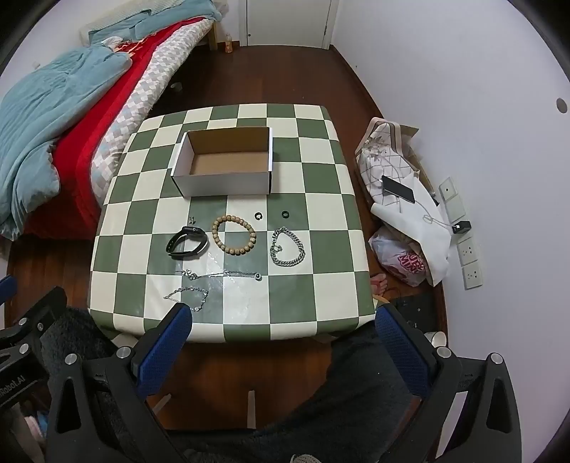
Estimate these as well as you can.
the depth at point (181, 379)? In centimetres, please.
62.1 cm
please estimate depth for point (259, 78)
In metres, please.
1.263 m
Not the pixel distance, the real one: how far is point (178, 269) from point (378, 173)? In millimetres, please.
736 mm
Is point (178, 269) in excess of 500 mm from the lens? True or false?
False
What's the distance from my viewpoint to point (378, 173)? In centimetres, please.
74.5 cm
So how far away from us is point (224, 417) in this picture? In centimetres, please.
58.4 cm
